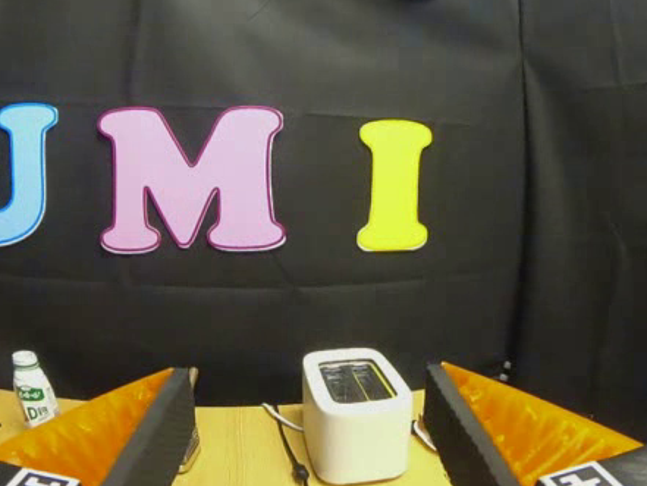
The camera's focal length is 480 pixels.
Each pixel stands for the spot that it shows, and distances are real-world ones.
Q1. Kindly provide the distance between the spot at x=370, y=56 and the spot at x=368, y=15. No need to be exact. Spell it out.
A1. twelve centimetres

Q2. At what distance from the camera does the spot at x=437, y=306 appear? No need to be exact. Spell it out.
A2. one hundred eight centimetres

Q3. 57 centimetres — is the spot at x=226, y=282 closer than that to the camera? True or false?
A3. false

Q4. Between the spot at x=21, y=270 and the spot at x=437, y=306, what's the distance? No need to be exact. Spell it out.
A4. ninety-four centimetres

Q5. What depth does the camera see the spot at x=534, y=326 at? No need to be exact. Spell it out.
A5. one hundred seven centimetres

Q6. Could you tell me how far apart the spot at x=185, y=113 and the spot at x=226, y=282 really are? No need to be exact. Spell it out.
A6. forty-one centimetres

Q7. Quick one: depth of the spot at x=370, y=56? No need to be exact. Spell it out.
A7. ninety-eight centimetres

